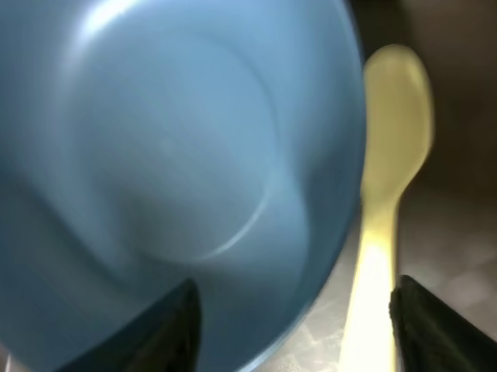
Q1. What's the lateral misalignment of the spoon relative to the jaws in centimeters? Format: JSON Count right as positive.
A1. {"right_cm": 4.0}

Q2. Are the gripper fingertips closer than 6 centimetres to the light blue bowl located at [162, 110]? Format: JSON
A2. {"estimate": false}

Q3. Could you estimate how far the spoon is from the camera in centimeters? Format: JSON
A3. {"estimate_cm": 13.2}

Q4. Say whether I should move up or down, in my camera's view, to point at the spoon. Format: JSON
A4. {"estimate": "up"}

